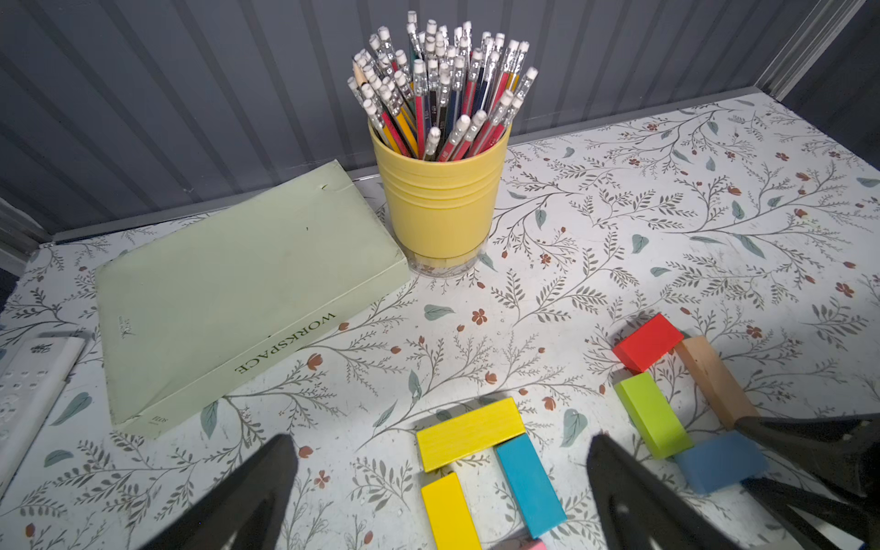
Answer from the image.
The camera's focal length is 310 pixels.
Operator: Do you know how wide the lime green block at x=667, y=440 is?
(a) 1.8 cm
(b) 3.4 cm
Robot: (b)
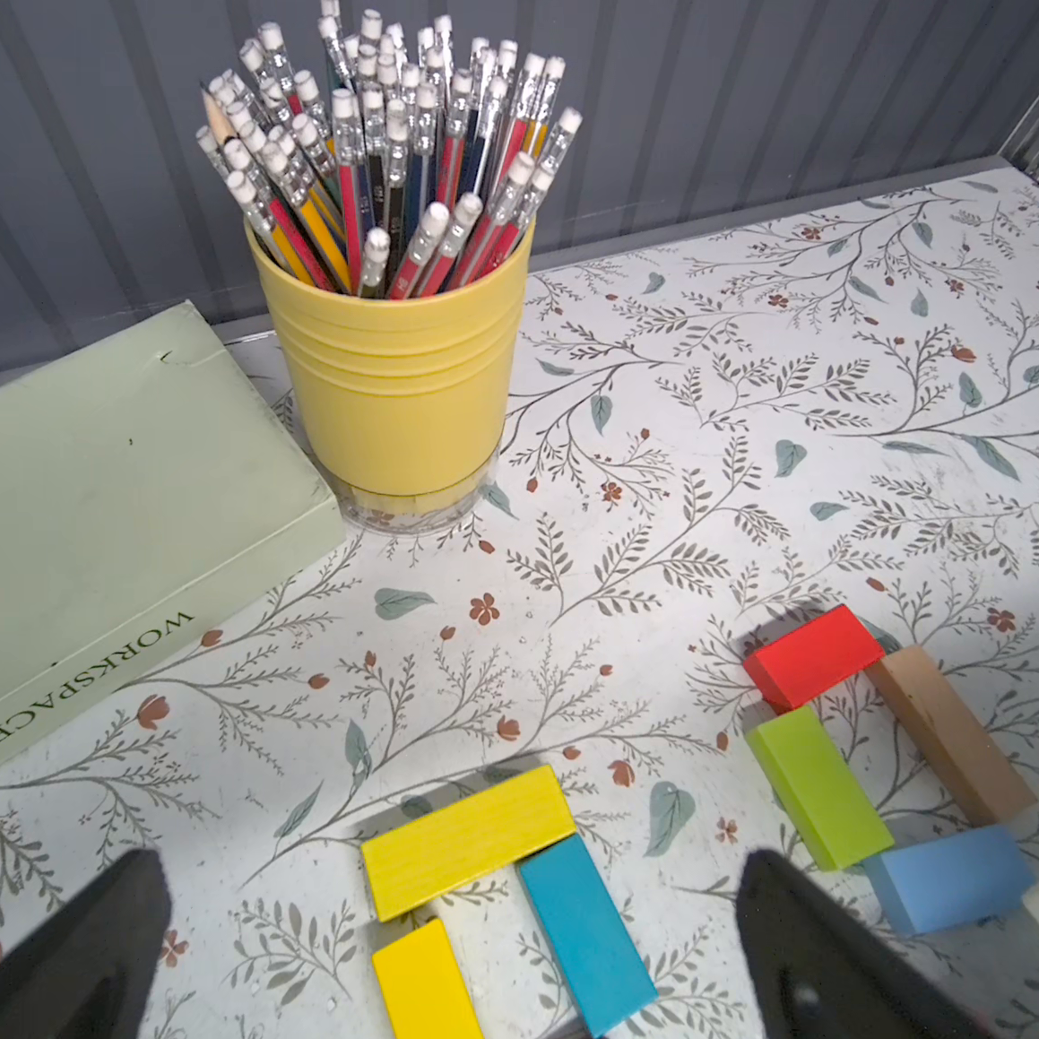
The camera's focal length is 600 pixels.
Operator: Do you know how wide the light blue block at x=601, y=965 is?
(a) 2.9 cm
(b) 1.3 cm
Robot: (a)
